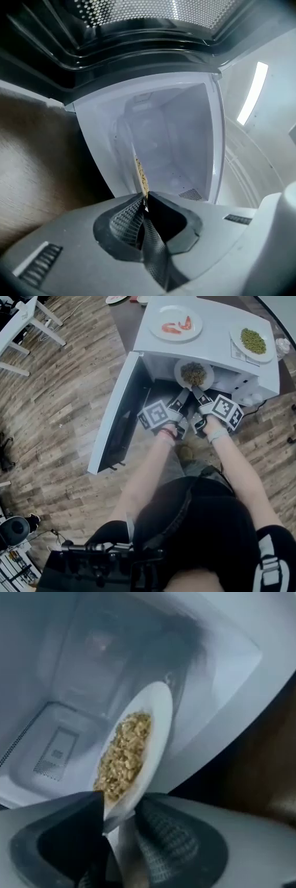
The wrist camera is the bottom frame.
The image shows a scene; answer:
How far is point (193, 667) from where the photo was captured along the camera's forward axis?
0.431ft

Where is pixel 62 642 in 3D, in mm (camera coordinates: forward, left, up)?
(250, 169, 197)

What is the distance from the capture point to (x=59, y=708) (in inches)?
13.56

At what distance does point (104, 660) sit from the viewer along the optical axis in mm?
302

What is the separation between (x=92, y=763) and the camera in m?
0.313

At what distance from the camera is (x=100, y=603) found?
208 mm

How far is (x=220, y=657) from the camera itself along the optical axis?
0.327 ft

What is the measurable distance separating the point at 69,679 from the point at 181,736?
321mm

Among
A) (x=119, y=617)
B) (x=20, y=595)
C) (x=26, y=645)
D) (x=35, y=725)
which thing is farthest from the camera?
(x=35, y=725)

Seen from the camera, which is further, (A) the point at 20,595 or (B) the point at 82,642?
(B) the point at 82,642

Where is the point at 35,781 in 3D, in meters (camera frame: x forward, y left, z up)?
(0.230, 0.189, -0.078)

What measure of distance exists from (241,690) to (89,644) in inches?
12.01

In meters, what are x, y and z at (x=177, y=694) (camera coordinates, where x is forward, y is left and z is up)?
(0.141, -0.028, 0.041)

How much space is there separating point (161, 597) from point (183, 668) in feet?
0.240

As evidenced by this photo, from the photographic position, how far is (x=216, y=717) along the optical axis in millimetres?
95

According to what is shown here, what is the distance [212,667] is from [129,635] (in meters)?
0.237

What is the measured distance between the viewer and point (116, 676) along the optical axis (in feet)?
1.094

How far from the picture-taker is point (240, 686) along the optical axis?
82 millimetres

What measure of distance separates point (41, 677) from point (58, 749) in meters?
0.159

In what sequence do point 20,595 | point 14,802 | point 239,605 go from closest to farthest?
point 239,605 < point 20,595 < point 14,802

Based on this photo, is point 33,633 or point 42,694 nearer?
point 33,633

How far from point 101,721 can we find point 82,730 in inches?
2.31
